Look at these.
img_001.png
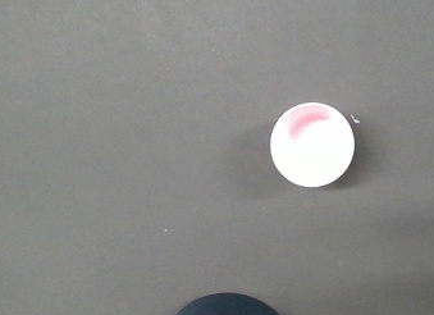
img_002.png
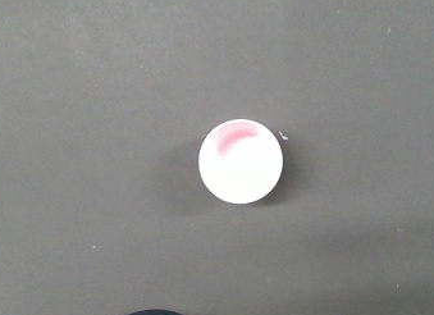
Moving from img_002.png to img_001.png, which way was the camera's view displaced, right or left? left
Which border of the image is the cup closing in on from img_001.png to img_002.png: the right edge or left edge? left edge
